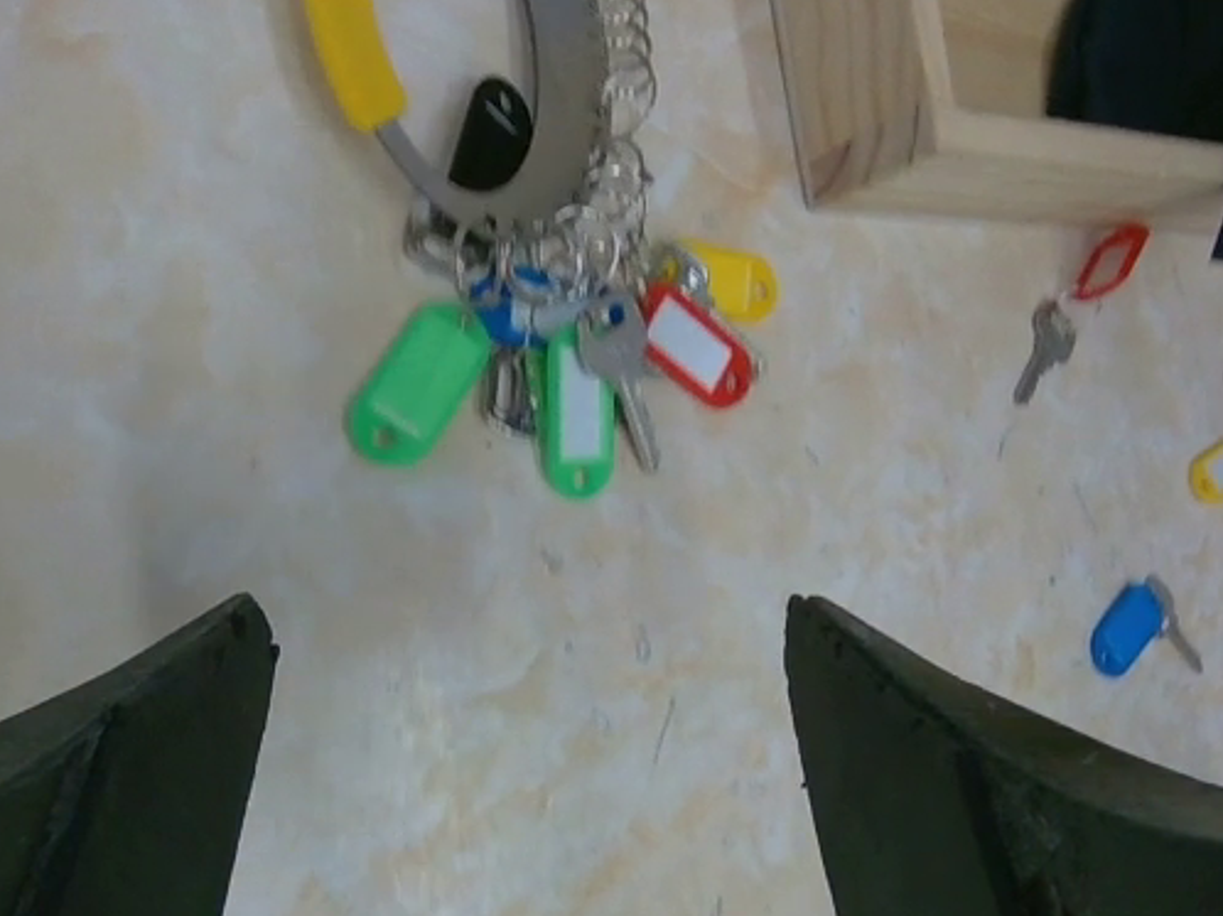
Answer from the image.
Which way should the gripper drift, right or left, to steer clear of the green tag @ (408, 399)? Right
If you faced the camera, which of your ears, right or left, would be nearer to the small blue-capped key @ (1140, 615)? Left
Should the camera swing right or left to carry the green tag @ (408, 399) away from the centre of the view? Right
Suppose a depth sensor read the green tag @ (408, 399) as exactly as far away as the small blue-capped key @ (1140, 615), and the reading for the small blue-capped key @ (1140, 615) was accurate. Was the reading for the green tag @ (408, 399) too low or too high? Too high
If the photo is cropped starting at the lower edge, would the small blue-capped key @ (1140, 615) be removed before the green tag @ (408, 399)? Yes
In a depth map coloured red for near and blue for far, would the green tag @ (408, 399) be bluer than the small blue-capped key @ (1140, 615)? No
